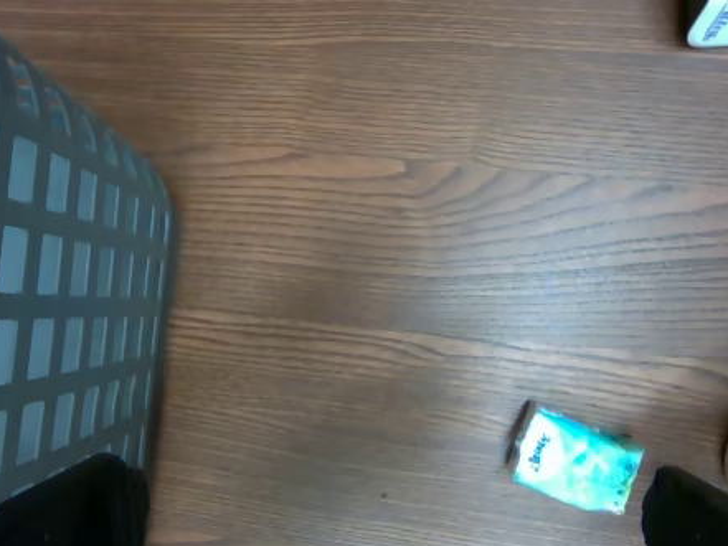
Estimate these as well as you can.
Question: What is the depth gap between the gripper fingertips and the teal packet located at (576, 462), along the approach direction only?
a) 19.1 cm b) 9.8 cm c) 2.6 cm d) 5.0 cm
Answer: a

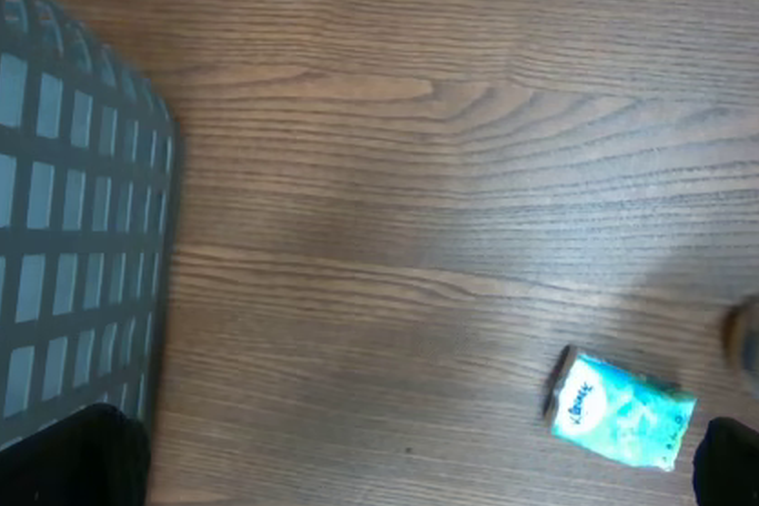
Question: What is the depth gap between the gripper fingertips and the teal packet located at (621, 414), along the approach direction only?
a) 34.8 cm b) 10.5 cm c) 19.1 cm
Answer: c

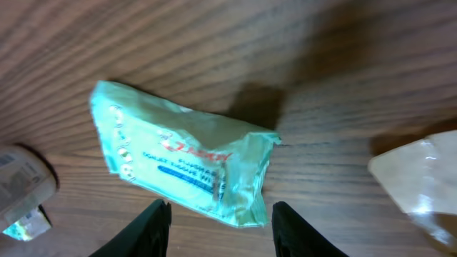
Question: What is the depth gap between the gripper fingertips and the teal packet located at (191, 153), along the approach direction only?
a) 2.1 cm b) 1.2 cm c) 3.5 cm
Answer: c

